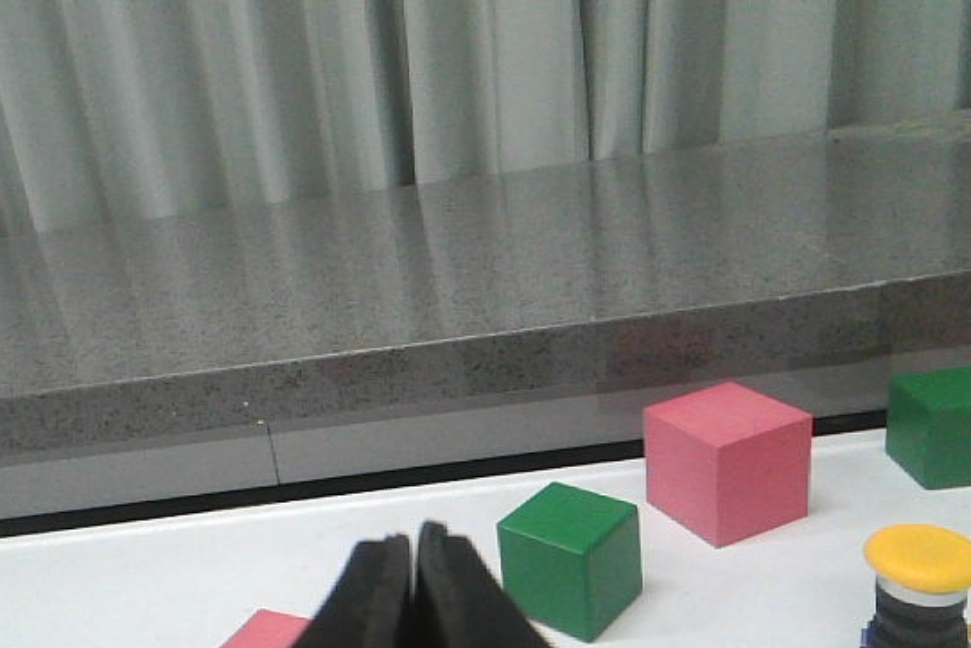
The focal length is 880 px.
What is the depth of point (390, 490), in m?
0.564
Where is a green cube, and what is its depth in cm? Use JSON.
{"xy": [568, 555], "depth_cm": 39.4}
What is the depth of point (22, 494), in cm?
57.3
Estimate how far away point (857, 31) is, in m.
1.118
